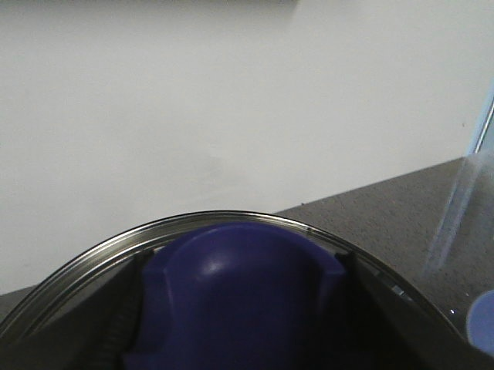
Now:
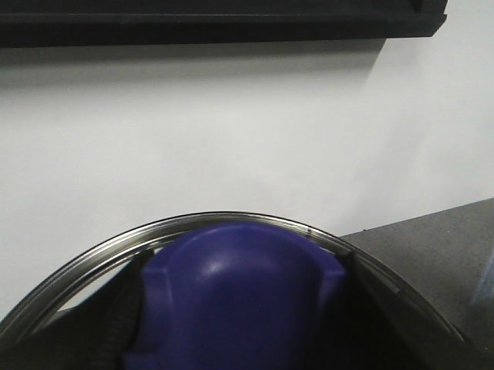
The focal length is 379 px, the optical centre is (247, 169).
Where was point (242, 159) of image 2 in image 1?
[139, 117]
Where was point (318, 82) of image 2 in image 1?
[234, 16]
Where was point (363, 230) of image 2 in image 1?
[302, 203]
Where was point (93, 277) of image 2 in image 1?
moved
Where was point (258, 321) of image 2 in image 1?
moved
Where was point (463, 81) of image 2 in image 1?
[409, 26]
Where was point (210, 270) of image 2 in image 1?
moved
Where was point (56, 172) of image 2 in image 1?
out of view
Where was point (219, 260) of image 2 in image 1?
moved
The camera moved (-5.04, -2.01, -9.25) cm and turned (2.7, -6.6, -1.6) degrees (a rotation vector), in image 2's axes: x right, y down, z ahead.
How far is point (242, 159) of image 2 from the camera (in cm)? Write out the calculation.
Same point in image 1: (139, 117)
Lens distortion: small
Corrected for the turn = (139, 117) rotated by (-2.7, 6.6, 1.6) degrees = (187, 134)
Parallax in x = 187 - 242 = -55 px
Pixels from centre = 187 - 247 = -60 px
Depth = (focal length * move right - pixels from centre * move ahead) / parallax = (379 * (-5.04) - (-60) * (-9.25)) / (-55) = (-1910.16 - 555) / (-55) = -2465.16 / (-55) = 44.8 cm
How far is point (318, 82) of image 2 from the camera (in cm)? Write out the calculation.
Same point in image 1: (234, 16)
Lens distortion: small
Corrected for the turn = (234, 16) rotated by (-2.7, 6.6, 1.6) degrees = (282, 36)
Parallax in y = 36 - 82 = -46 px
Pixels from centre = 36 - 169 = -133 px
Depth = (focal length * move down - pixels from centre * move ahead) / parallax = (379 * (-2.01) - (-133) * (-9.25)) / (-46) = (-761.79 - 1230.25) / (-46) = -1992.04 / (-46) = 43.3 cm
